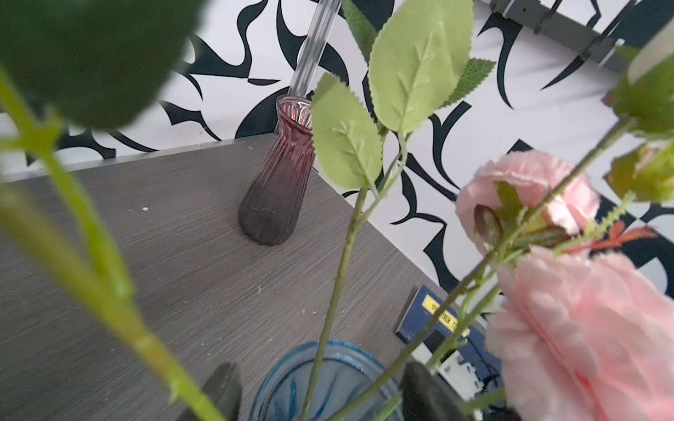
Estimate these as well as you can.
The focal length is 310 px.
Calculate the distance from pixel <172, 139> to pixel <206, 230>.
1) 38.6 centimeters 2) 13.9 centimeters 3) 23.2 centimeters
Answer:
3)
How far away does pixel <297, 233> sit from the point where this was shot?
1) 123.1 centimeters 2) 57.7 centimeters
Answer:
2)
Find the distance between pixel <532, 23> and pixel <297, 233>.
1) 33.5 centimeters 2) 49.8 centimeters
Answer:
2)
